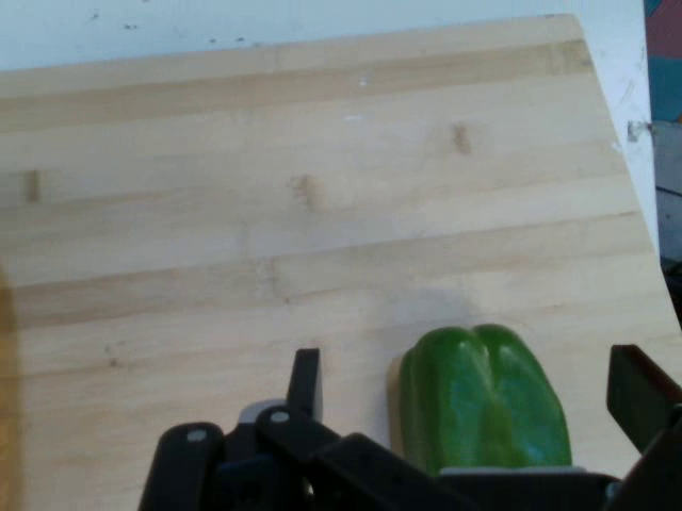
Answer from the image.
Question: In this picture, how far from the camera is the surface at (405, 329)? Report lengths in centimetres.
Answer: 34.4 centimetres

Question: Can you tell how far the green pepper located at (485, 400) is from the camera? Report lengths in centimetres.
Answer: 27.6 centimetres

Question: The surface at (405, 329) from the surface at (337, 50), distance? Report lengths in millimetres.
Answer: 182 millimetres

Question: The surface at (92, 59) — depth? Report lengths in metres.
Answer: 0.403 metres

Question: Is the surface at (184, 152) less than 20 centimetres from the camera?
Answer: No

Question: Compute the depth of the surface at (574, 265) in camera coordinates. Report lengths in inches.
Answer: 14.2 inches

